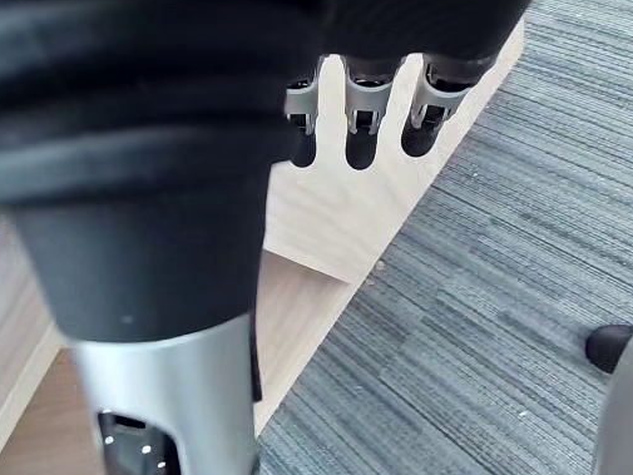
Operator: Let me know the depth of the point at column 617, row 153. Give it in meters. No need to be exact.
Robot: 0.55m
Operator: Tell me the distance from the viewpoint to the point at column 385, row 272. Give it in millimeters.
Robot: 645mm
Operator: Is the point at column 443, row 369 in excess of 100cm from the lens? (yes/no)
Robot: No
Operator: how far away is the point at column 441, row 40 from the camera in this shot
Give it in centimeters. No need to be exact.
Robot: 8cm
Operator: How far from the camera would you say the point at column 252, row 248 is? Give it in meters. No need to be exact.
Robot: 0.06m
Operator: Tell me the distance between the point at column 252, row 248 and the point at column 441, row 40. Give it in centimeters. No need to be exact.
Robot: 6cm
